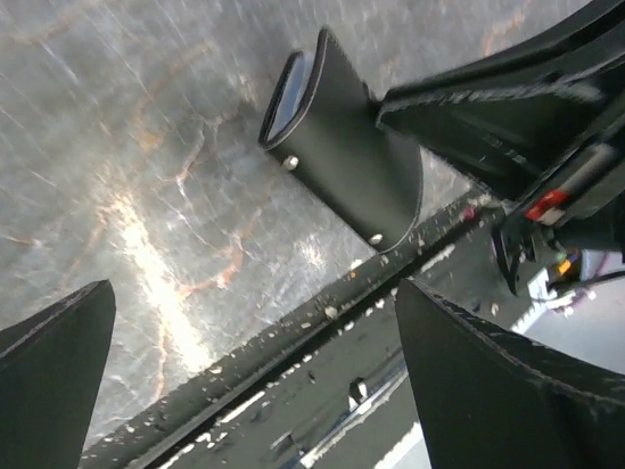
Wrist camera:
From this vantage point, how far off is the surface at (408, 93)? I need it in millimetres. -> 249 mm.
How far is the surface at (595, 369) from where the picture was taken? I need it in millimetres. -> 89 mm.
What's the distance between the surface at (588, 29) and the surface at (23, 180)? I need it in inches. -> 10.1 in.
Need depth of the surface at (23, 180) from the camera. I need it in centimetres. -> 22.2 cm.
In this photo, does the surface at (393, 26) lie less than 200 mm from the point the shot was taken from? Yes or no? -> No.
